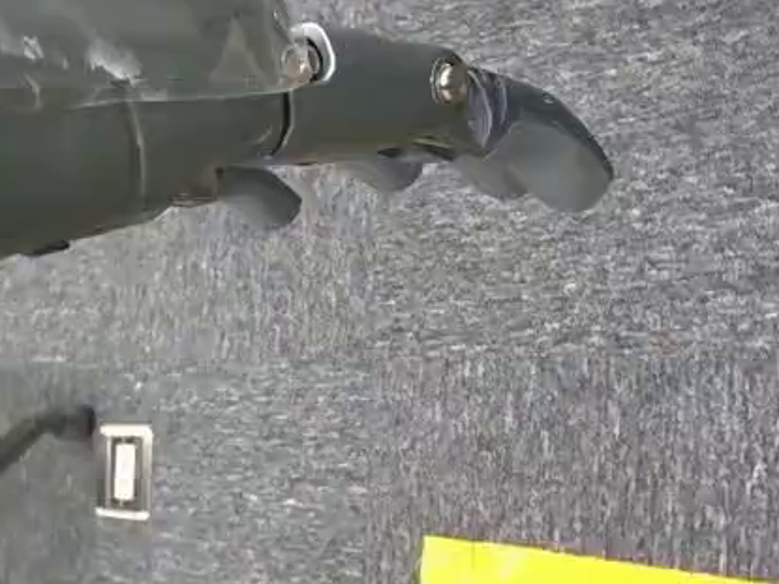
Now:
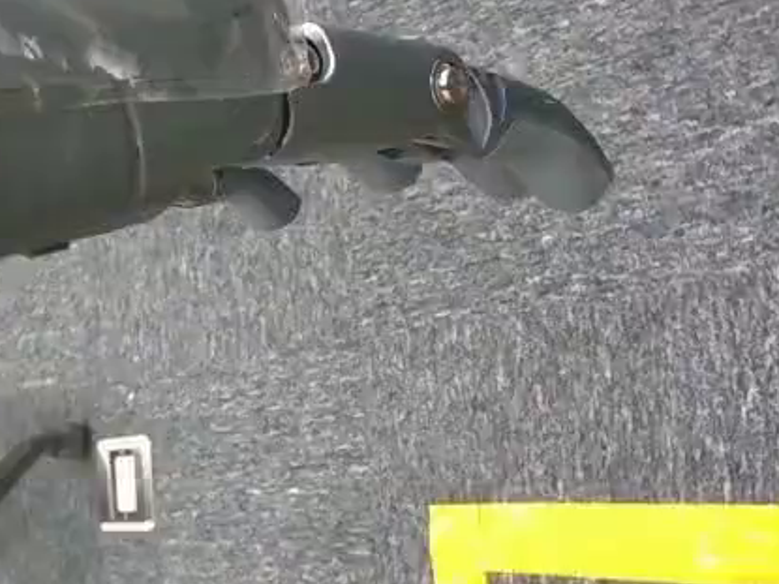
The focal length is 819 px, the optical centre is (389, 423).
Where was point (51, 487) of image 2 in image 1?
[50, 465]
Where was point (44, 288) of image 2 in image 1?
[63, 265]
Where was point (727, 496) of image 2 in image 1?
[721, 569]
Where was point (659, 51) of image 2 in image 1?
[704, 114]
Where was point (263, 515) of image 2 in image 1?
[258, 521]
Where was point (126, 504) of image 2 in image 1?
[123, 491]
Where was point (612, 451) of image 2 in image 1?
[612, 507]
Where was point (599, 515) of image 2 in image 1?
[592, 569]
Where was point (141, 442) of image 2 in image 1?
[144, 432]
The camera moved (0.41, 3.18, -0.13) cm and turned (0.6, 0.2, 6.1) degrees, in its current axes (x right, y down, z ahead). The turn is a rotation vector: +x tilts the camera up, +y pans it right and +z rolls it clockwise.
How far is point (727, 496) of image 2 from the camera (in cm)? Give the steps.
Same point in image 1: (721, 569)
Lens distortion: small
With the camera's turn undone = (721, 569) rotated by (-0.6, -0.2, -6.1) degrees = (732, 542)
Parallax in y = 542 - 496 = 46 px
Pixels from centre = 542 - 423 = 119 px
Depth = (focal length × move down - pixels from centre × move ahead) / parallax = (819 × 3.18 - 119 × (-0.13)) / 46 = (2604.42 - (-15.47)) / 46 = 2619.89 / 46 = 57.0 cm
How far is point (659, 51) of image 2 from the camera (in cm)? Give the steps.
Same point in image 1: (704, 114)
Lens distortion: small
With the camera's turn undone = (704, 114) rotated by (-0.6, -0.2, -6.1) degrees = (665, 93)
Parallax in y = 93 - 51 = 42 px
Pixels from centre = 93 - 423 = -330 px
Depth = (focal length × move down - pixels from centre × move ahead) / parallax = (819 × 3.18 - (-330) × (-0.13)) / 42 = (2604.42 - 42.9) / 42 = 2561.52 / 42 = 61.0 cm
